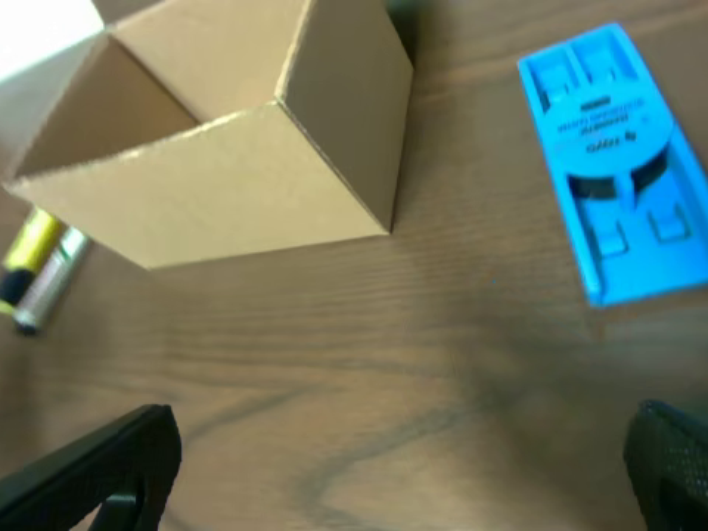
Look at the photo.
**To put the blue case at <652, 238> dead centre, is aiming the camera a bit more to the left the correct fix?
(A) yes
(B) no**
B

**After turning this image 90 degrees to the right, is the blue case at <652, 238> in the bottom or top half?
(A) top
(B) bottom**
B

